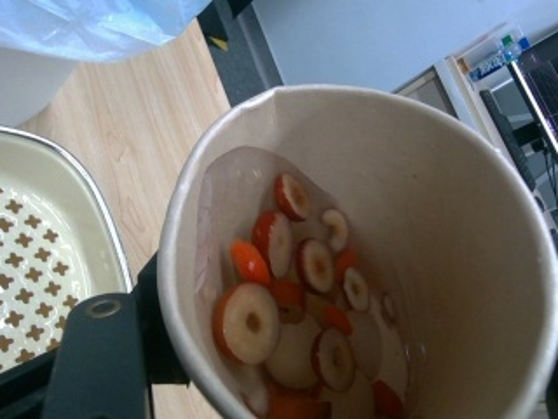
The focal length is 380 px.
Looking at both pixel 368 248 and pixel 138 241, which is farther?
pixel 138 241

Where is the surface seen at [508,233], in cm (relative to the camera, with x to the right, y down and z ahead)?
(4.8, 0.5, 7.7)

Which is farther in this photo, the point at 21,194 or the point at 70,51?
the point at 21,194

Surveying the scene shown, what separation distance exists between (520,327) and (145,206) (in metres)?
0.355

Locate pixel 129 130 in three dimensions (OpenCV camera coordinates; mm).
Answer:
(-153, -82, 398)

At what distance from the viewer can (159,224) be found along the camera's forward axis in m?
0.379

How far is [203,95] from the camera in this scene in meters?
0.499

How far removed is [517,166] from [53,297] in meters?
1.594

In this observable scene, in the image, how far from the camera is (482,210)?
0.276 feet

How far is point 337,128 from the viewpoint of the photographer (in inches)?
4.22

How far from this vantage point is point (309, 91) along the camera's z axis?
96 millimetres

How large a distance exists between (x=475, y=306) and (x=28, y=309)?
19.8 centimetres

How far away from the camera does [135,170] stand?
1.260 ft

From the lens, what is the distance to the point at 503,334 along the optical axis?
73mm

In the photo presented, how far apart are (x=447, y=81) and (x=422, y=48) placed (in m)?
0.153

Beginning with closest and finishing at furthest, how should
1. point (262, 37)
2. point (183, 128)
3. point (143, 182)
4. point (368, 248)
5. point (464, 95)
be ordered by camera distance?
point (368, 248)
point (143, 182)
point (183, 128)
point (464, 95)
point (262, 37)

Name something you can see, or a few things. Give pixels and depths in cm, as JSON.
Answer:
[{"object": "strainer", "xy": [0, 254], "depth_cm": 19.0}, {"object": "tilted paper cup", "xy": [454, 201], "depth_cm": 9.1}]

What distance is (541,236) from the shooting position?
70mm
